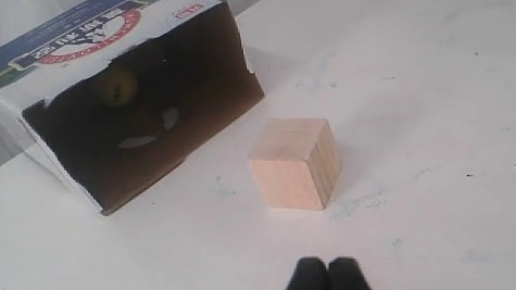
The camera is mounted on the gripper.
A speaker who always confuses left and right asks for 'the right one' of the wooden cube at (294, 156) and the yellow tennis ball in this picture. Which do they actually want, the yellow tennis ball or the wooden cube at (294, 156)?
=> the yellow tennis ball
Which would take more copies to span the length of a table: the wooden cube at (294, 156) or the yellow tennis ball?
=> the yellow tennis ball
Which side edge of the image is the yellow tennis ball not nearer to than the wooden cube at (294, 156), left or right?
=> right
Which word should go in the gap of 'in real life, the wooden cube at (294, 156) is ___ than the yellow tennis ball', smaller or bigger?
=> bigger
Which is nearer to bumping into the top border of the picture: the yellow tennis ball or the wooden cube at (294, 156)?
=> the yellow tennis ball
